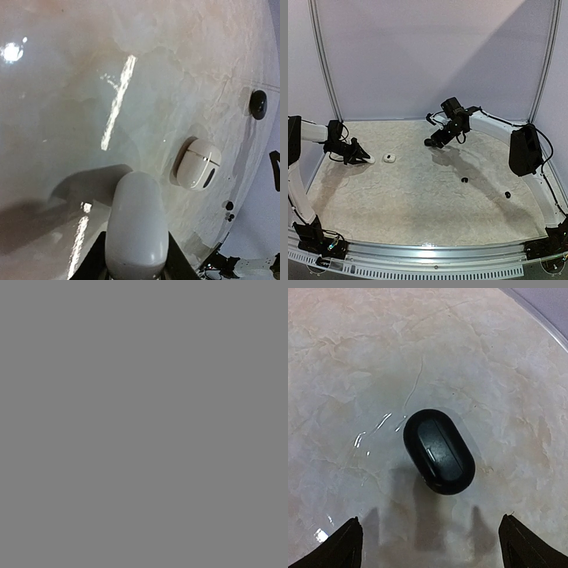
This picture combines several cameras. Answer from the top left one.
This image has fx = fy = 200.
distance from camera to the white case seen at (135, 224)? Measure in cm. 6.9 centimeters.
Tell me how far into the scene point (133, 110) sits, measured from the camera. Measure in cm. Depth: 10.4 centimeters.
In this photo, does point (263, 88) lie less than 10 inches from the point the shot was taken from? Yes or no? no
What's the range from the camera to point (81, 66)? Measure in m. 0.074 meters, roughly.
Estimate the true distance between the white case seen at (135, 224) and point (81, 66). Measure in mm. Roughly 65 millimeters.
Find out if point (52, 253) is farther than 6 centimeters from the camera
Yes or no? yes
